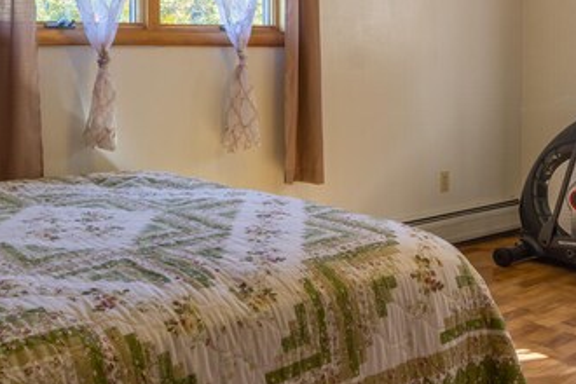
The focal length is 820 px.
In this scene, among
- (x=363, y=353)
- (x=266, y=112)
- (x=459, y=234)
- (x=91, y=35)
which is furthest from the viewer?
(x=459, y=234)

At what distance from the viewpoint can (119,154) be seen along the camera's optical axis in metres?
3.34

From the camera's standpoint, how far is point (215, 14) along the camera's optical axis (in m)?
3.61

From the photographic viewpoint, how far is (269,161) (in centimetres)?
388

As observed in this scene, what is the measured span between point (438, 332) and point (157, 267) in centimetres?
65

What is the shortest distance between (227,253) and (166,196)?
2.61 feet

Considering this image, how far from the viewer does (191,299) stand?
1.53 metres

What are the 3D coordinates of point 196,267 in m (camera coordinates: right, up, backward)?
(-0.19, -0.15, -1.68)

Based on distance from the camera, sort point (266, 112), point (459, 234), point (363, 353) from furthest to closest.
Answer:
1. point (459, 234)
2. point (266, 112)
3. point (363, 353)

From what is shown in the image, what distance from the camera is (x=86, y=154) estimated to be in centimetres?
325

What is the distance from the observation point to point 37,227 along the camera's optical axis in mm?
2076

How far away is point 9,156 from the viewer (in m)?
2.95

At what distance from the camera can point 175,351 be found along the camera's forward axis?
4.73 feet

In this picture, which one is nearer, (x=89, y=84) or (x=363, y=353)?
(x=363, y=353)

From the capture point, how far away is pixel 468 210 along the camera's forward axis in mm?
4847

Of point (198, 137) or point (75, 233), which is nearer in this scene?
point (75, 233)

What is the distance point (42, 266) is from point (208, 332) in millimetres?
429

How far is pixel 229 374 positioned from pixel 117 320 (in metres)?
0.24

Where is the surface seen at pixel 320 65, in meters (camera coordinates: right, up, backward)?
(0.15, 0.59, -3.88)

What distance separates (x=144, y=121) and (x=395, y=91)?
1.55 m

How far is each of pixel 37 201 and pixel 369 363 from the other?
1.21m

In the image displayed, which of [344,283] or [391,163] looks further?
[391,163]

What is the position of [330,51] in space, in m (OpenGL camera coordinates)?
(0.21, 0.69, -4.04)
